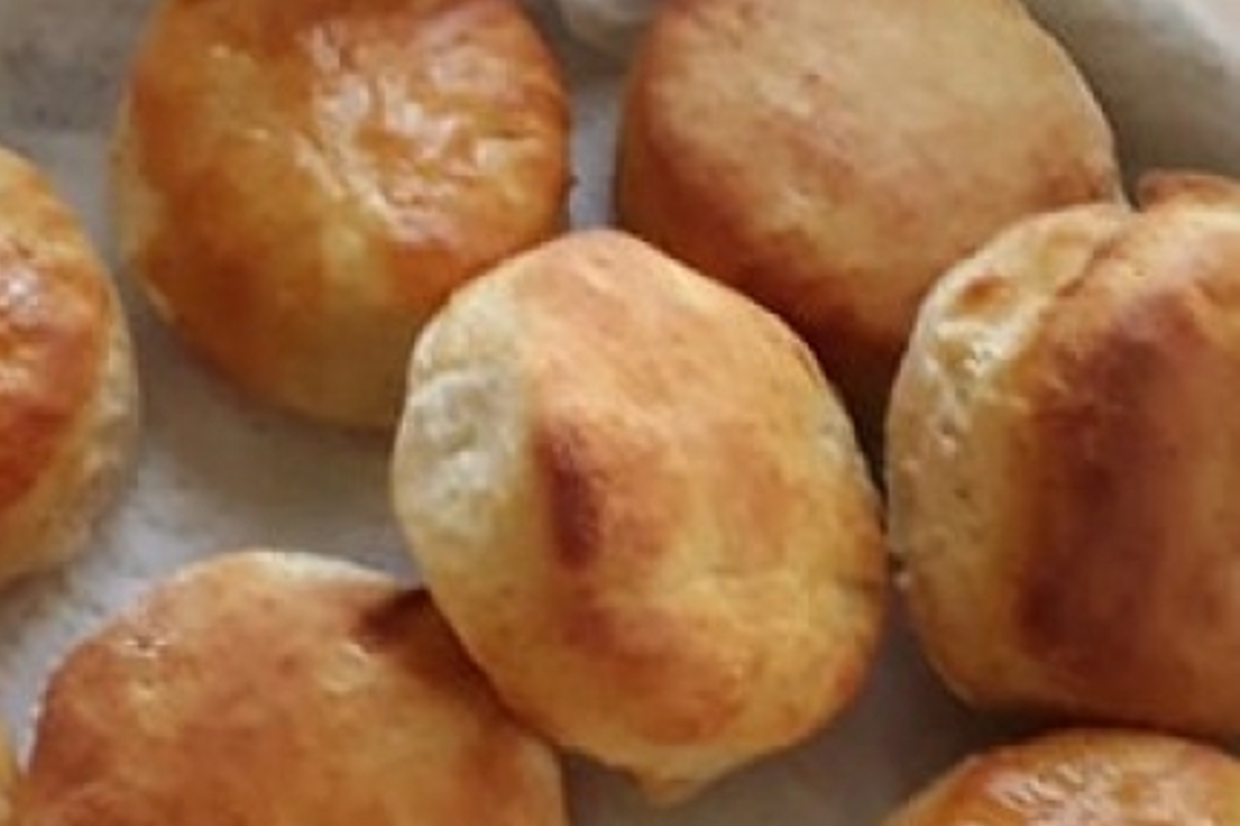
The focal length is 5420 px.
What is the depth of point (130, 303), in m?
0.611
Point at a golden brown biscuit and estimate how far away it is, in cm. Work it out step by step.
Position in the image: (643, 507)
Opposite edges: (493, 271), (781, 743)
Size in pixels = √((781 − 493)² + (743 − 271)²) = 553 px
True size ≈ 5.7 cm
Distance from the camera = focal length × true size ÷ size in pixels = 5420 × 5.7 ÷ 553 = 55.9 cm
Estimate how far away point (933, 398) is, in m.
0.573
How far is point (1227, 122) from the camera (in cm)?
60.9
